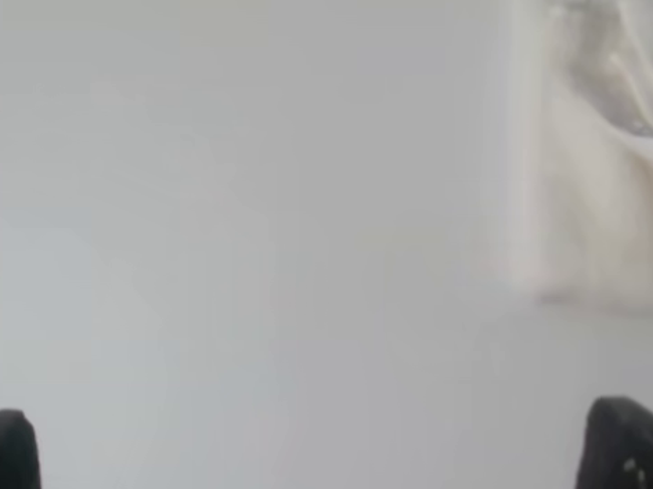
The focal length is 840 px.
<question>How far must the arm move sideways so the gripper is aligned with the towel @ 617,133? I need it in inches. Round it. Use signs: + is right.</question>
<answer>6</answer>
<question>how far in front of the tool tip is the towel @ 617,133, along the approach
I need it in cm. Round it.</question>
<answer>27</answer>
